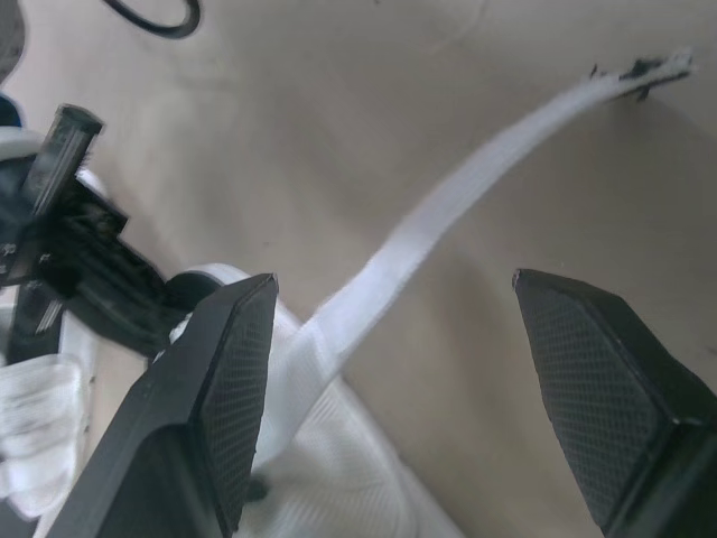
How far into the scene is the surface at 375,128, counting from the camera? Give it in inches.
6.2 inches
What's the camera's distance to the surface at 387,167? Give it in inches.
6.0 inches
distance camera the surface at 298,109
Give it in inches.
7.3 inches
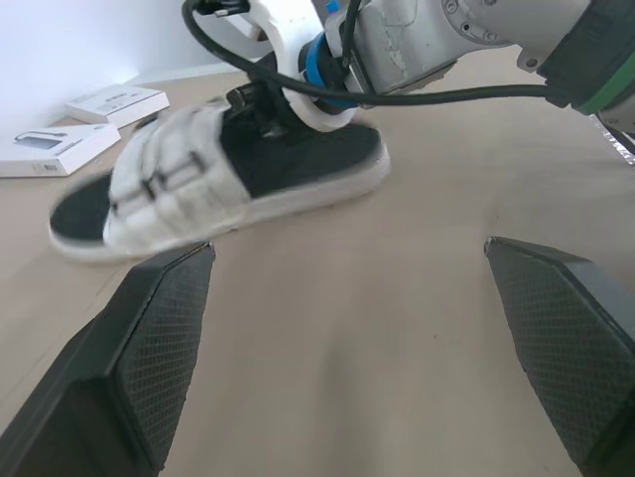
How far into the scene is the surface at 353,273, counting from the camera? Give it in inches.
9.3 inches
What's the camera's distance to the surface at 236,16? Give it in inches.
10.1 inches
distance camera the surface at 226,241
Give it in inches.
11.0 inches
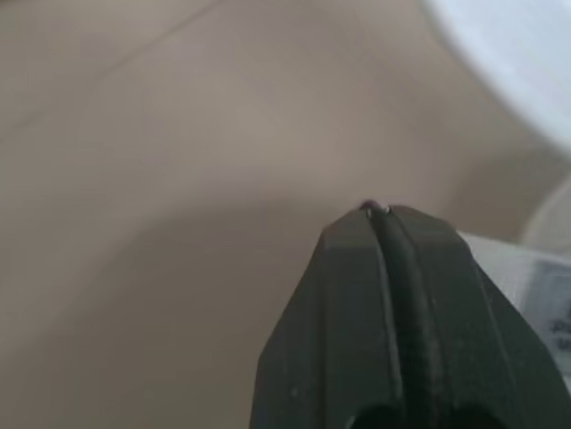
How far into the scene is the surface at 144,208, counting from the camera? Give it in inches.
4.4 inches
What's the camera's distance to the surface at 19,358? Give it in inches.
3.6 inches
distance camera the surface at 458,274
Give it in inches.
2.7 inches
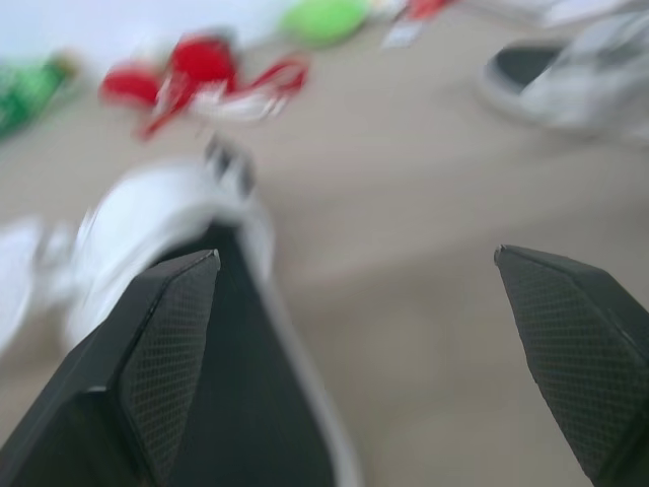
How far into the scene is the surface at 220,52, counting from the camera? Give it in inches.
16.0 inches
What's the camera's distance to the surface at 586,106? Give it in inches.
10.8 inches
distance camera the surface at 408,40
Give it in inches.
19.8 inches
